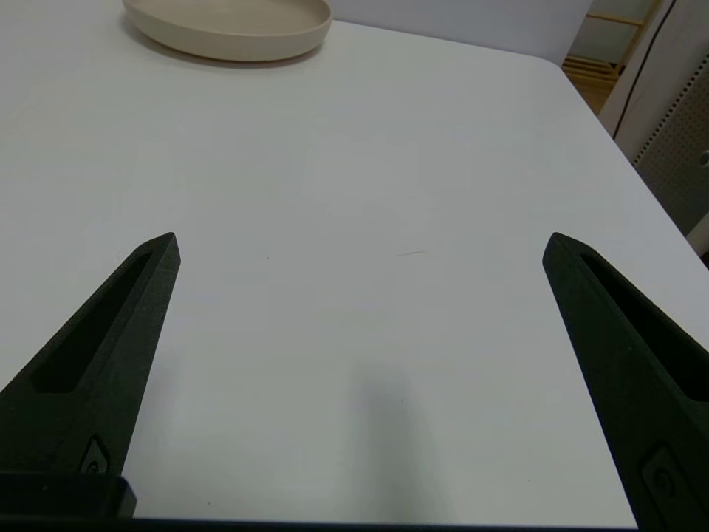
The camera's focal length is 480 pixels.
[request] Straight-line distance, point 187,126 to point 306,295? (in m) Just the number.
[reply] 0.169
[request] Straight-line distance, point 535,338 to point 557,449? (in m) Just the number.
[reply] 0.060
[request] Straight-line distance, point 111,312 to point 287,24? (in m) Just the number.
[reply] 0.478
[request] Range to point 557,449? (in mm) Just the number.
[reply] 204
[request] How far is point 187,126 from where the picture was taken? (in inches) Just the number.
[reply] 12.6
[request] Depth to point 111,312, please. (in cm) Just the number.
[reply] 9.4
